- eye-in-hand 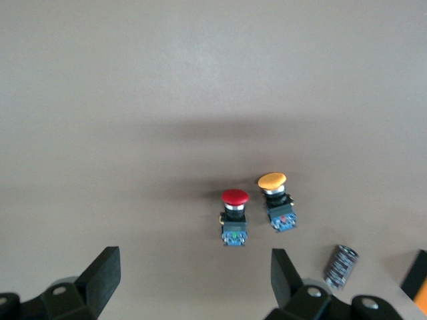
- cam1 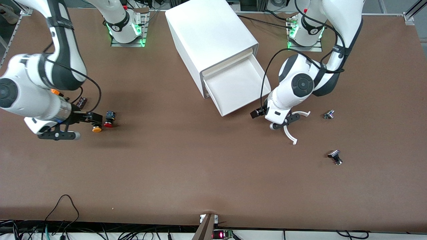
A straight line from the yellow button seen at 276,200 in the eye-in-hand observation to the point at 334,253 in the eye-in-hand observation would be 5.6 in long.
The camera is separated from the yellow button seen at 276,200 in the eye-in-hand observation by 14.1 in.
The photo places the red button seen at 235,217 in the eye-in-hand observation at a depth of 14.5 in.
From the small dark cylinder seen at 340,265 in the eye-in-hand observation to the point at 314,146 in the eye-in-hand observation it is 7.3 in.
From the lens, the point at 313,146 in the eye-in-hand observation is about 14.4 in away.
